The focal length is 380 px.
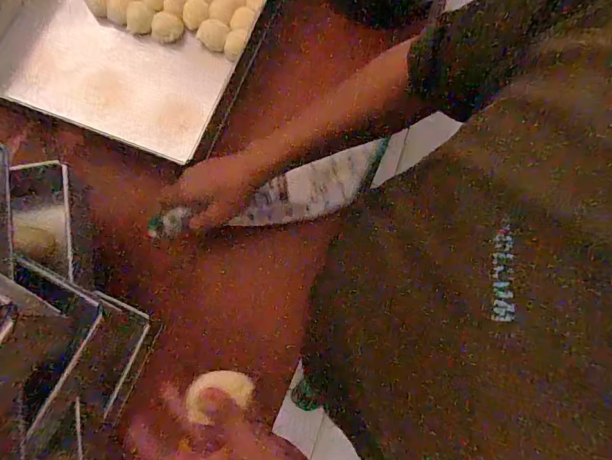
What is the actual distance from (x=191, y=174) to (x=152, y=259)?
0.395 feet

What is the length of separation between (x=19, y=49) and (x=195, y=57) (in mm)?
286

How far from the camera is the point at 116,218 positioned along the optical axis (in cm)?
47.0

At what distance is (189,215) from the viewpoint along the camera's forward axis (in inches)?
19.54

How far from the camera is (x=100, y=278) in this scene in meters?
0.45

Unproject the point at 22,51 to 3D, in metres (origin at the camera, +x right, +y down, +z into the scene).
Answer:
(-0.463, -0.291, 0.619)

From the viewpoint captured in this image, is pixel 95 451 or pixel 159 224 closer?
pixel 95 451

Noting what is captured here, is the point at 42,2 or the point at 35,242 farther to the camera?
the point at 42,2

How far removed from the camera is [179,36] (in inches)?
24.87

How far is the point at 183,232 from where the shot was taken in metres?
0.50

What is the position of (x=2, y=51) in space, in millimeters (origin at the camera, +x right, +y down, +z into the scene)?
(-485, -284, 604)

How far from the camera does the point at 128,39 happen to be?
0.63 meters

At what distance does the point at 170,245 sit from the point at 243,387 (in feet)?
0.76

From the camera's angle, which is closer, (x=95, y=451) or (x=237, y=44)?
(x=95, y=451)

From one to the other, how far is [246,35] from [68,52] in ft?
0.95

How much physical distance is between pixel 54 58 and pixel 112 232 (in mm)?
343

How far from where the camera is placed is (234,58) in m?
0.61

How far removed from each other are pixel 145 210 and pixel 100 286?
0.11 meters

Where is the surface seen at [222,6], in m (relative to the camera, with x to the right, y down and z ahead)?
(-0.133, -0.351, 0.610)

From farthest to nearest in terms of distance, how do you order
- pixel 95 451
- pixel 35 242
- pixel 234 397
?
pixel 35 242 > pixel 95 451 > pixel 234 397

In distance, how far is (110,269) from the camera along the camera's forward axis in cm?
46.1

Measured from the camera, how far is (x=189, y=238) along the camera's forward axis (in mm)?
500

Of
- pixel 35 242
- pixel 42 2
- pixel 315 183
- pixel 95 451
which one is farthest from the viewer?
pixel 42 2
